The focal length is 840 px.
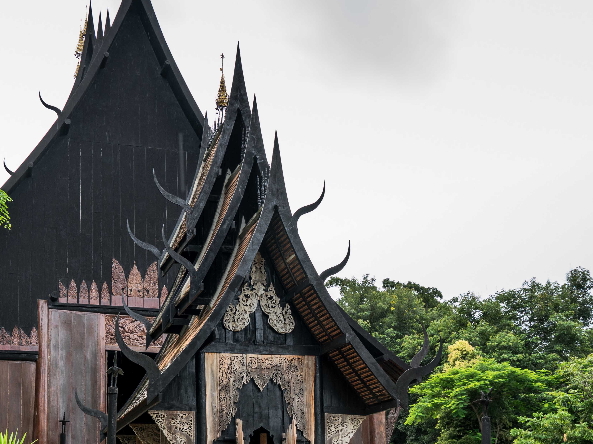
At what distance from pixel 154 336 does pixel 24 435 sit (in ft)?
8.45

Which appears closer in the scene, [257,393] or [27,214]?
[257,393]

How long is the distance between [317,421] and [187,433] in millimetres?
1847

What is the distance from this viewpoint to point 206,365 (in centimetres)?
1144

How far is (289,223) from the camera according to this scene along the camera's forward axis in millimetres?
11778

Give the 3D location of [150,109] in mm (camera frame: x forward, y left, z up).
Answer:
(21401, 3710, 2866)

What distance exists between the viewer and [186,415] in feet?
36.9

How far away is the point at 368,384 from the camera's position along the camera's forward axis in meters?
11.9

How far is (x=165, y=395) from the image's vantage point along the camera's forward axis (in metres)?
11.2

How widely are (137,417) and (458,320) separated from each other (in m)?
29.4

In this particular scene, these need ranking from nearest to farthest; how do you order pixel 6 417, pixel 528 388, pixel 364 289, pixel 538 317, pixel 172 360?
pixel 172 360 → pixel 6 417 → pixel 528 388 → pixel 538 317 → pixel 364 289

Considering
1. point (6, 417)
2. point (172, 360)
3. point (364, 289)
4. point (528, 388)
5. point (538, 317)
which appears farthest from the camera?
point (364, 289)

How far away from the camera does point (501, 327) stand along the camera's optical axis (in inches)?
1499

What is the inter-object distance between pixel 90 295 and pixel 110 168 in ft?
10.7

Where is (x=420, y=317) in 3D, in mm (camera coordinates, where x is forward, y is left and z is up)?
(42981, -6370, -4952)

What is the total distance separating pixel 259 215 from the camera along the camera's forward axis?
11.8m

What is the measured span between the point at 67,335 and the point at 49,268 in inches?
68.7

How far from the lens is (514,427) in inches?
1282

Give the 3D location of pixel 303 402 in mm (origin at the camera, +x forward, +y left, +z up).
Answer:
(11820, -100, -2570)

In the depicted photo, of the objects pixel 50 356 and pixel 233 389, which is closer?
pixel 233 389

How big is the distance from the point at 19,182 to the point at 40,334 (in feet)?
12.1

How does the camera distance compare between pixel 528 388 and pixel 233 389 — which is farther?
pixel 528 388

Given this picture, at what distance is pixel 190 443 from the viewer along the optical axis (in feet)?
36.7
